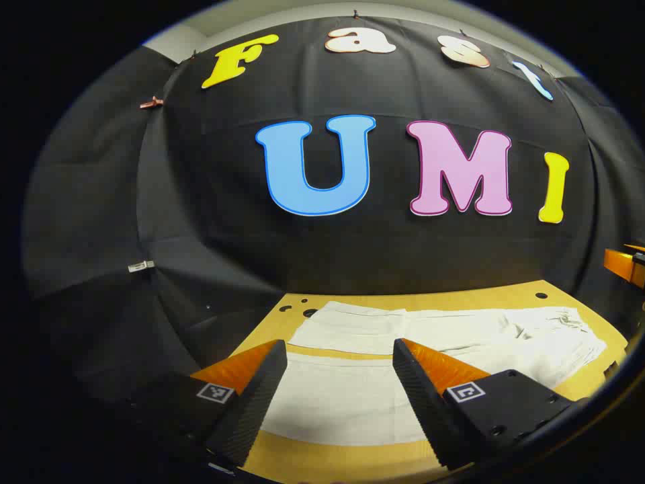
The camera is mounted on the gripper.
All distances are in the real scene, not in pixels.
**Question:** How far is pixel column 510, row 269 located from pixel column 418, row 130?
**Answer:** around 577 mm

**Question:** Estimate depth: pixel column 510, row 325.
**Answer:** around 373 mm

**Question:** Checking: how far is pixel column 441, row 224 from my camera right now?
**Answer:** around 506 mm

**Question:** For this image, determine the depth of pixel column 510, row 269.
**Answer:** around 504 mm

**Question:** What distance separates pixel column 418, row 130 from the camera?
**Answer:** around 415 mm

